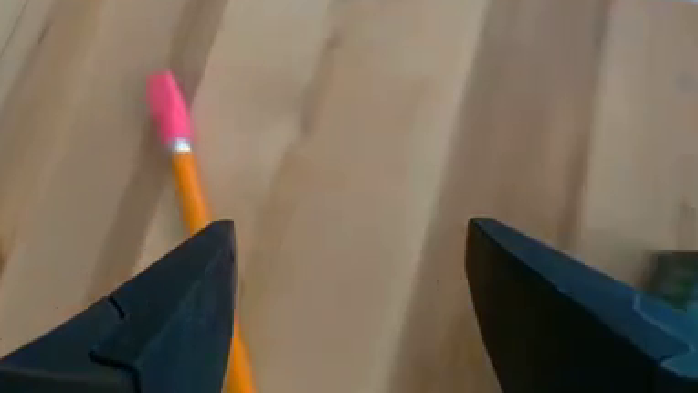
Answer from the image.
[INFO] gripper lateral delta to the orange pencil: 57 millimeters to the left
